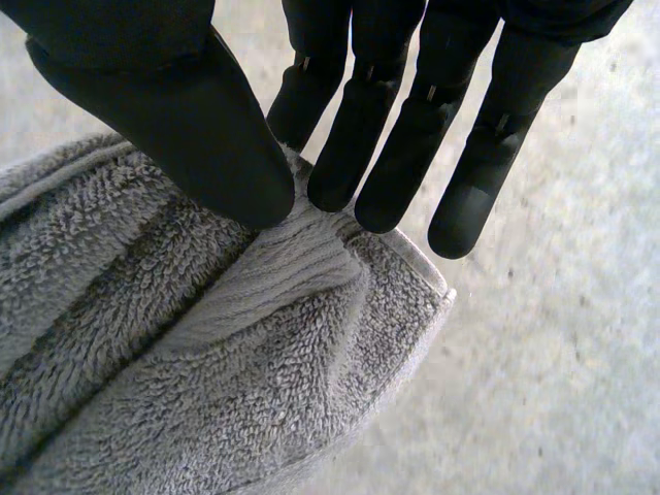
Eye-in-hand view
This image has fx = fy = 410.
<question>Depth of the surface at x=533, y=243 from the viewer? Round it.</question>
<answer>Its depth is about 60 cm.</answer>
<question>What's the as-the-crow-flies distance from the surface at x=594, y=99 to the surface at x=533, y=243? Round it.</question>
<answer>Roughly 25 cm.</answer>
<question>What's the z-distance of the surface at x=542, y=316 from the camera? Round it.</question>
<answer>It's 58 cm away.</answer>
<question>Compute the depth of the surface at x=538, y=471 in camera coordinates. Round it.</question>
<answer>Roughly 55 cm from the viewpoint.</answer>
<question>Estimate the camera's range to the surface at x=480, y=316. Round it.</question>
<answer>That's 59 cm.</answer>
<question>What's the straight distance from the surface at x=604, y=185 over to the surface at x=542, y=316? Round it.</question>
<answer>I'd say 22 cm.</answer>
